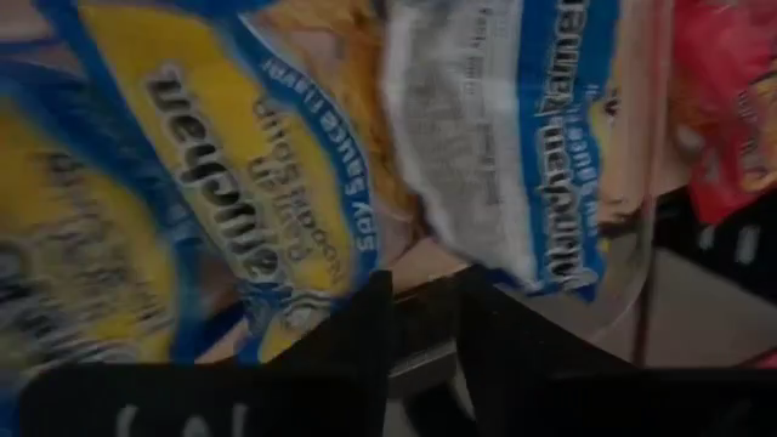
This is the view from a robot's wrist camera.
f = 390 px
### Starting from the centre of the picture, which direction leads away from the blue Maruchan packet located at (525, 171), left or right?
Left

### Which one, the crinkly blue-and-yellow plastic ramen packet located at (238, 77) or the blue Maruchan packet located at (525, 171), is not the rightmost of the two?
The crinkly blue-and-yellow plastic ramen packet

### Dragging the crinkly blue-and-yellow plastic ramen packet located at (238, 77) to the left in the image: away from the centre or toward the centre?
Away from the centre

